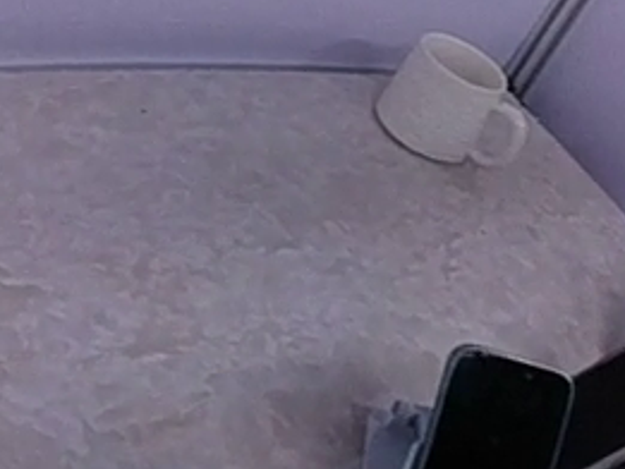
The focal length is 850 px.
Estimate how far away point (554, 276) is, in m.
0.726
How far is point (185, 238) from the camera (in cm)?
54.4
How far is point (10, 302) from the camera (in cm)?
44.2
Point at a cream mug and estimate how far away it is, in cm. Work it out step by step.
Position in the image: (446, 99)
Endpoints: (398, 67), (518, 154)
Size in pixels = √((518 − 398)² + (154 − 67)²) = 148 px
True size ≈ 13.5 cm
Depth = focal length × true size / size in pixels = 850 × 13.5 / 148 = 77.5 cm
